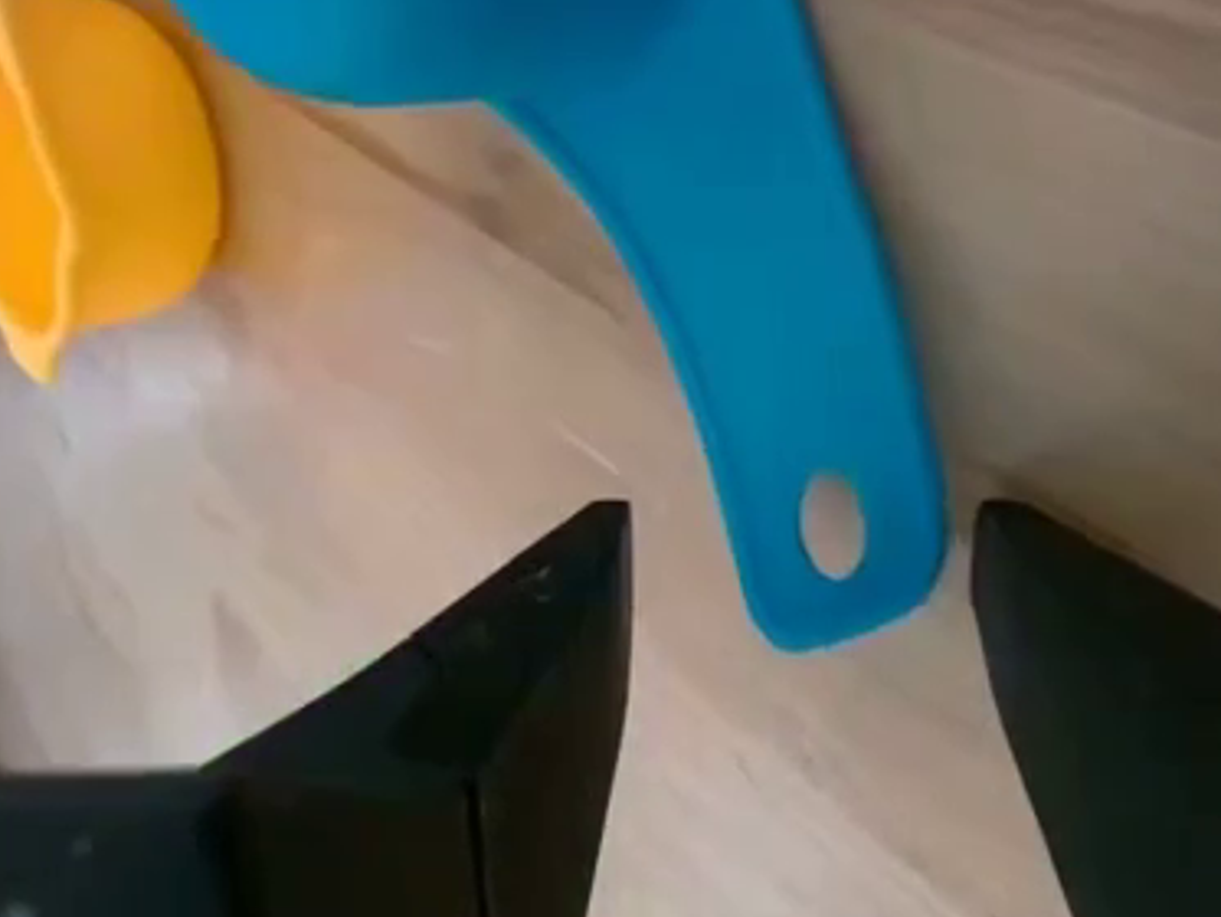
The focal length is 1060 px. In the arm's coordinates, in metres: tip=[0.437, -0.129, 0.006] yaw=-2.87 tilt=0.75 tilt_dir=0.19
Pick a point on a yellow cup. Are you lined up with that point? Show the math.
Yellow cup: pixel (54, 90)
Spot straight below the gripper: (863, 532)
Error right in the image ≈ -0.148 m
Error up in the image ≈ 0.044 m
Image right, in the arm's axes = (cos(yaw), sin(yaw)) = (cos(-2.87), sin(-2.87)) = (-0.963, -0.268)
Image up, in the arm's axes = (-sin(yaw), cos(yaw)) = (0.268, -0.963)
Move = error right × image right + error up × image up = -0.148 × (-0.963, -0.268) + 0.044 × (0.268, -0.963) = (0.154, -0.003) m
Goal = tip + move = (0.437, -0.129) + (0.154, -0.003) = (0.591, -0.132) m
Distance to move = √(0.154² + (-0.003)²) = 0.154 m
Lined up (within 0.02 m)? 0.154 ≥ 0.02, so no
